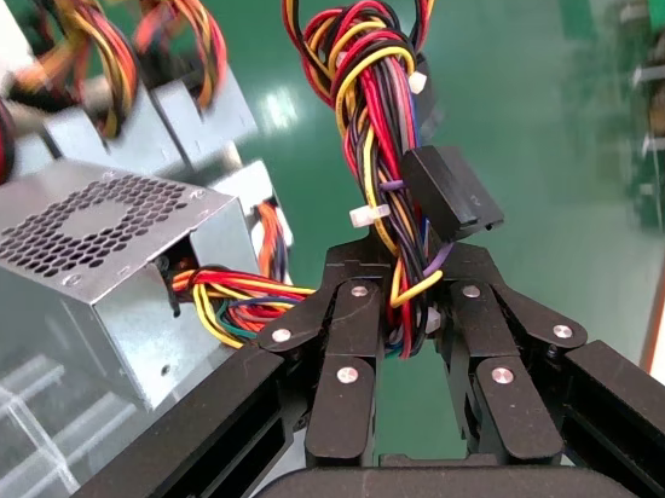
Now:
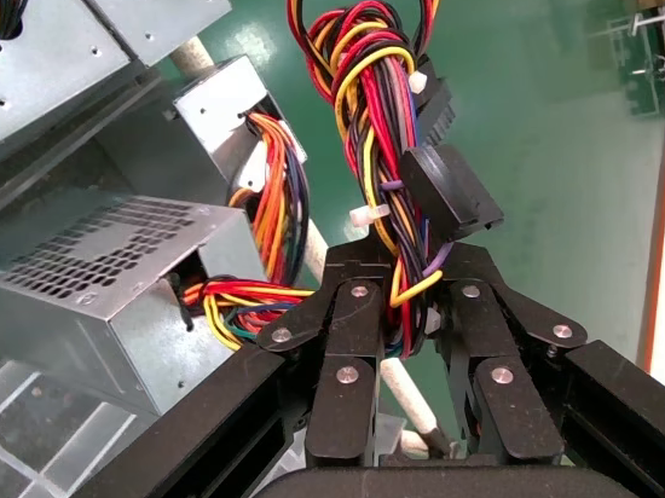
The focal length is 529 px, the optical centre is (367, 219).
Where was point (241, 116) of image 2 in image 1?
[250, 202]
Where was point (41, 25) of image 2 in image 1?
[132, 131]
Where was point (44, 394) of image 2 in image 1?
[62, 384]
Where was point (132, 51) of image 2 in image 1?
[185, 152]
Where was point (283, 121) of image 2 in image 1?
[278, 209]
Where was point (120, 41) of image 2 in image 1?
[178, 144]
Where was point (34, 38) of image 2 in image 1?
[126, 139]
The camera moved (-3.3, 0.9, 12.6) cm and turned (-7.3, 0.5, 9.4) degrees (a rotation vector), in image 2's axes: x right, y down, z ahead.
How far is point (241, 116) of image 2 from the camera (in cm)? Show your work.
In image 1: (250, 202)
Lens distortion: small
Corrected for the turn = (250, 202) rotated by (7.3, -0.5, -9.4) degrees = (237, 154)
Parallax in y = 154 - 116 = 38 px
Pixels from centre = 154 - 219 = -65 px
Depth = (focal length · move down - pixels from centre · move ahead) / parallax = (529 · 0.9 - (-65) · 12.6) / 38 = (476.1 - (-819)) / 38 = 1295.1 / 38 = 34.1 cm
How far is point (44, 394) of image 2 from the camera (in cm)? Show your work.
In image 1: (62, 384)
Lens distortion: small
Corrected for the turn = (62, 384) rotated by (7.3, -0.5, -9.4) degrees = (92, 359)
Parallax in x = 92 - 44 = 48 px
Pixels from centre = 92 - 367 = -275 px
Depth = (focal length · move right - pixels from centre · move ahead) / parallax = (529 · (-3.3) - (-275) · 12.6) / 48 = (-1745.7 - (-3465)) / 48 = 1719.3 / 48 = 35.8 cm
